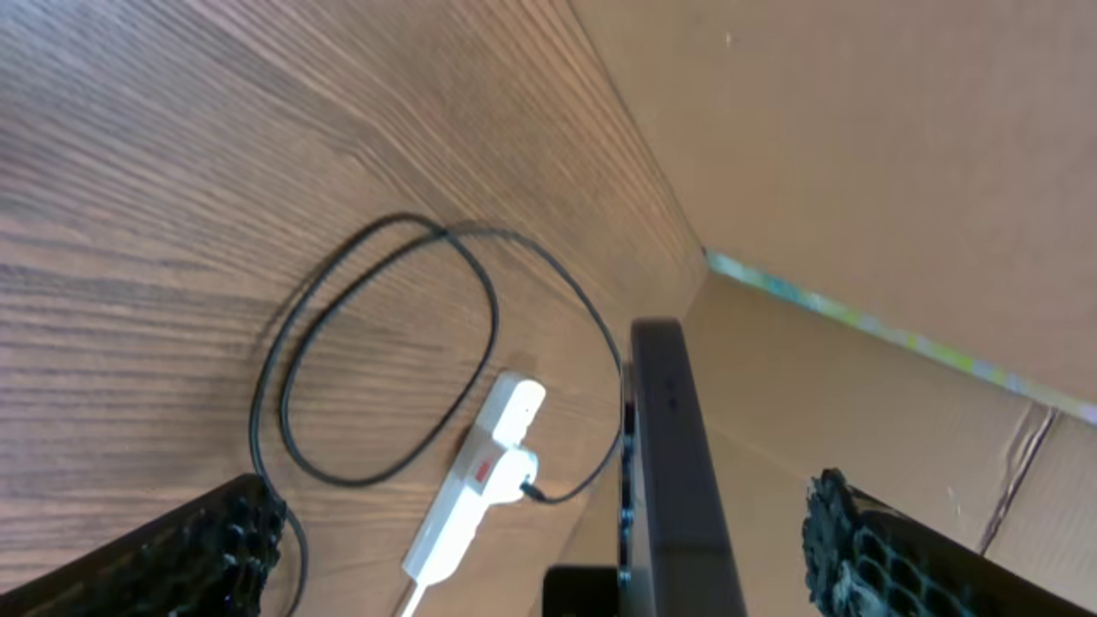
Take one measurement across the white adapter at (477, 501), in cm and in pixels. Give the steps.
Physical span ≈ 21.1 cm
Edges: (435, 584), (538, 383)
Span in the image = √((538 − 435)² + (584 − 383)²) = 226 px
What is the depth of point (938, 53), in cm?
27.2
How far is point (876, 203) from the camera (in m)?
0.437
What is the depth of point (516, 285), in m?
0.469
